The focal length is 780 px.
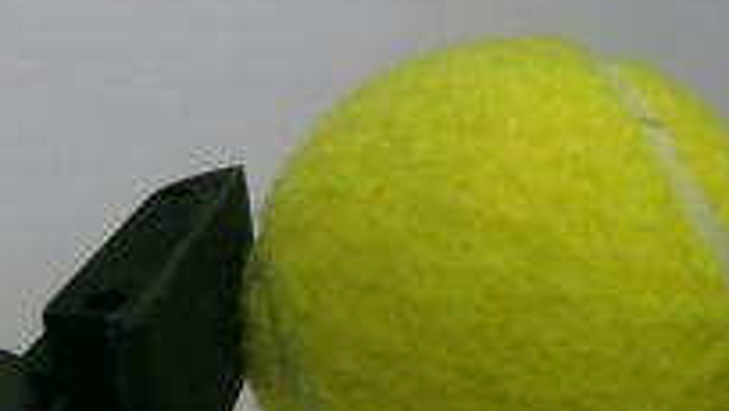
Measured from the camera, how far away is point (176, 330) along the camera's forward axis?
0.276 ft

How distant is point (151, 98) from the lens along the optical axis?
29.0cm

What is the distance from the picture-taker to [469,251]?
7.7 centimetres

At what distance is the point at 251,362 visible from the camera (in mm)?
100

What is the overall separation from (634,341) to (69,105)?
0.25 metres

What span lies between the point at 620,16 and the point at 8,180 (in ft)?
0.89

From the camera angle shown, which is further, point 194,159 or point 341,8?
point 341,8

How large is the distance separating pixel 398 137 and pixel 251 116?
0.21m

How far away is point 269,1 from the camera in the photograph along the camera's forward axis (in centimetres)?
34.0

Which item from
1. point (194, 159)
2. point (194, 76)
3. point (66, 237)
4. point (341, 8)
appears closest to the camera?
point (66, 237)

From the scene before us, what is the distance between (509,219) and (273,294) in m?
0.03

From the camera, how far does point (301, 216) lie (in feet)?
0.30

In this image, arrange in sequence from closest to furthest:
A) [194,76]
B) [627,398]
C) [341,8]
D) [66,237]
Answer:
[627,398] → [66,237] → [194,76] → [341,8]

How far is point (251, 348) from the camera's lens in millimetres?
99

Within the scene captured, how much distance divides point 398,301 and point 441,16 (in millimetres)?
283

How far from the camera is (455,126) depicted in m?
0.08

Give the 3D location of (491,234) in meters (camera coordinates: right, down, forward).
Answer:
(0.013, 0.003, 0.077)

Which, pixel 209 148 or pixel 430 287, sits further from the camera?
pixel 209 148

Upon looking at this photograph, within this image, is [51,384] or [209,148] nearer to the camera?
[51,384]

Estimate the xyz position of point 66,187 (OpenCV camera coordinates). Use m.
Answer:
(-0.092, -0.005, 0.257)

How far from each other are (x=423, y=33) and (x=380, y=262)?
267 millimetres

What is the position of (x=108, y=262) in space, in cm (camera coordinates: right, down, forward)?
(-2.7, 0.6, 8.7)

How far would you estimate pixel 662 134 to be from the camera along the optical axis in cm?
8.3
